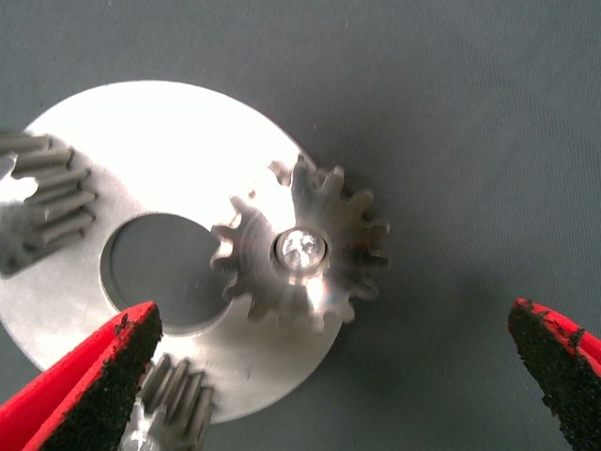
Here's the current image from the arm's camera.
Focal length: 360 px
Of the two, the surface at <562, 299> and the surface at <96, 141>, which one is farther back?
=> the surface at <562, 299>
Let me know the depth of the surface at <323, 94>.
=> roughly 4.8 inches
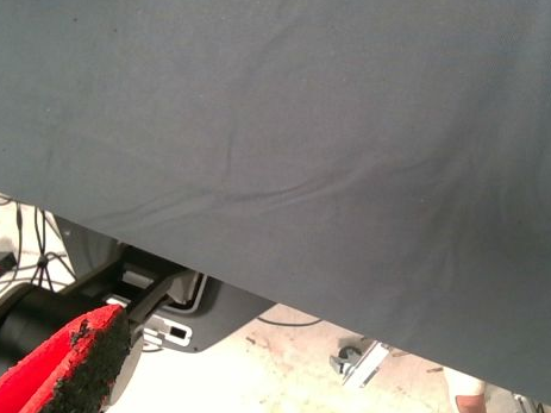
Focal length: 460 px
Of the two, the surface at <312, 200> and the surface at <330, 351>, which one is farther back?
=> the surface at <330, 351>
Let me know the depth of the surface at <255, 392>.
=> roughly 60.5 inches
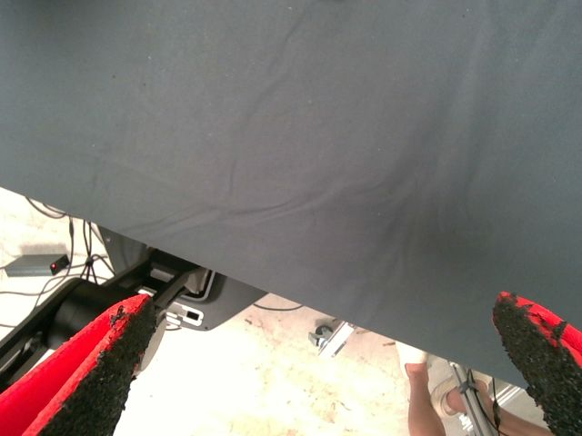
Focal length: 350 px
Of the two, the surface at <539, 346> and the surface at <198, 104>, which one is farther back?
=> the surface at <198, 104>
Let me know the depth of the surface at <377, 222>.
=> roughly 12.2 inches
